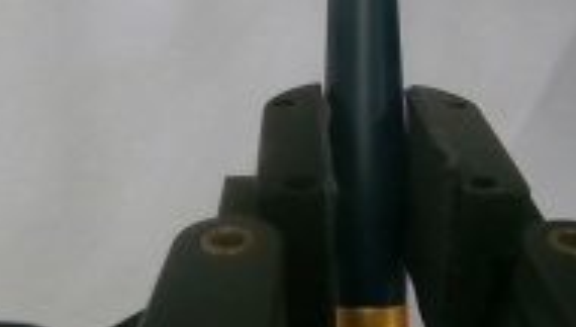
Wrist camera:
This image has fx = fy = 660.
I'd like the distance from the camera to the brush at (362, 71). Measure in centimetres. I'd estimate 10 centimetres.
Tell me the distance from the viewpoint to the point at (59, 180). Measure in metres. Somewhere near 0.18 metres.
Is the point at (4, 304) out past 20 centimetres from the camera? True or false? False.
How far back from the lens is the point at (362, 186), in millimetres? Approximately 100 millimetres.
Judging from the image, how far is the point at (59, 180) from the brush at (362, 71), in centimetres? About 11 centimetres apart.
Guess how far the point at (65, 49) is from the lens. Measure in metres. Looks like 0.18 metres.
